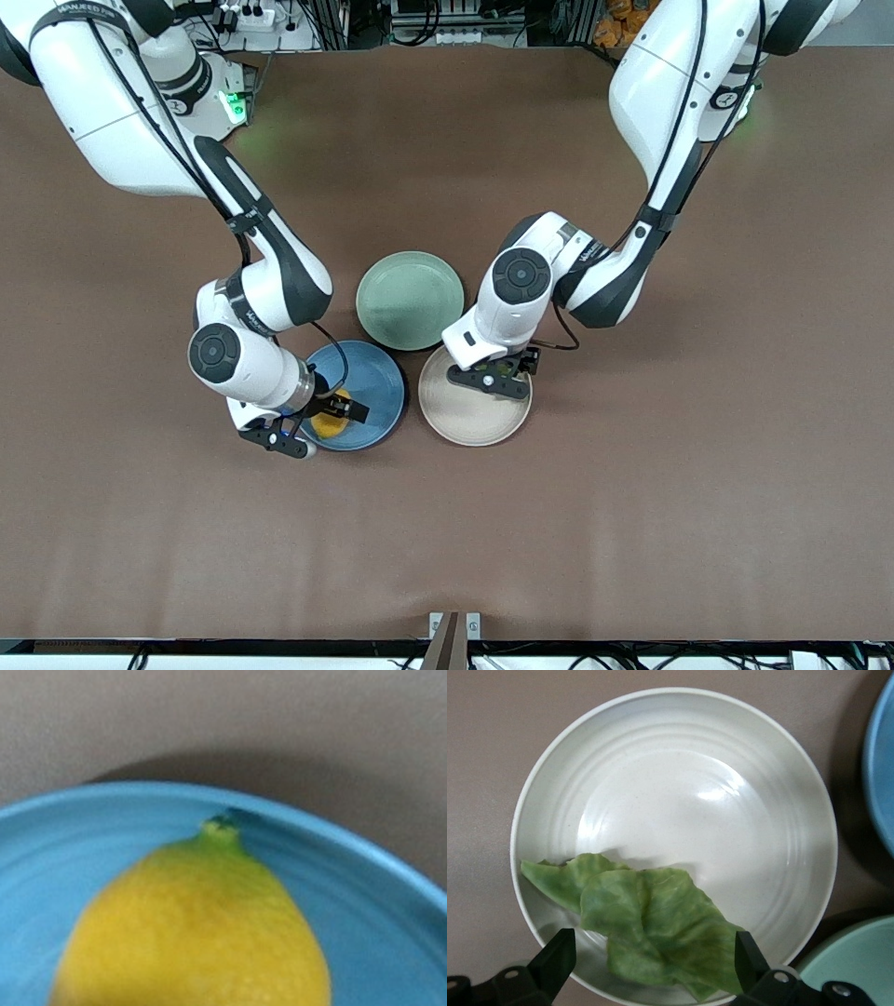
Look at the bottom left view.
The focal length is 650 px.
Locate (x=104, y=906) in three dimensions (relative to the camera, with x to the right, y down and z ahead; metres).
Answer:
(-0.025, 0.014, 0.138)

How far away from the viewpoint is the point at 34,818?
0.162m

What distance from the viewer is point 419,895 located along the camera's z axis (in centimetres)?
15.0

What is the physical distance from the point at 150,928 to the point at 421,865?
2.98 inches

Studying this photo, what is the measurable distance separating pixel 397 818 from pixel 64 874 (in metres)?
0.088

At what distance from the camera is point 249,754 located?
16.8 centimetres

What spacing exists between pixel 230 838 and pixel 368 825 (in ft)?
0.134

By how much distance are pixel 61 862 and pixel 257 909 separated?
6.5 centimetres

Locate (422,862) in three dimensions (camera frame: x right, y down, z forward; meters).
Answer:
(0.050, 0.006, 0.167)

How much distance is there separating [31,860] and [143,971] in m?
0.063

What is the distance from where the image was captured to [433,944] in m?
0.156

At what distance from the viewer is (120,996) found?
0.125m

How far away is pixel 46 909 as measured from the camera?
179 millimetres

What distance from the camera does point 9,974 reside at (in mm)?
188

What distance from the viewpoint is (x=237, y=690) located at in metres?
0.165

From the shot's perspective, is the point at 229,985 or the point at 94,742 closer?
the point at 229,985

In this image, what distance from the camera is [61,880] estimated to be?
175 mm

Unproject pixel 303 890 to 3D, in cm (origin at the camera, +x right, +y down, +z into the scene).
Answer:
(1.9, 1.3, 16.0)

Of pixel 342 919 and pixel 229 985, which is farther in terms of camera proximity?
pixel 342 919

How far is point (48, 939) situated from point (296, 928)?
8.1 cm
